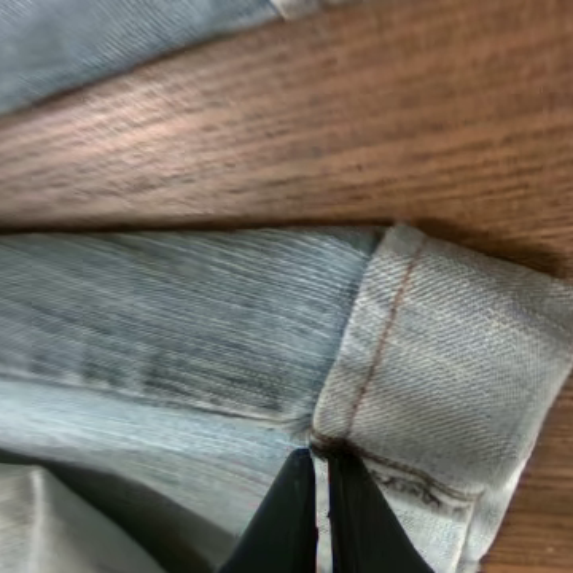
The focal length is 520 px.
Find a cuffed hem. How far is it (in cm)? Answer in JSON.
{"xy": [462, 333], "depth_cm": 8.8}
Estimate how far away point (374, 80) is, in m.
0.08
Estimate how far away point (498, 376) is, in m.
0.09
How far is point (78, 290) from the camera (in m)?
0.11
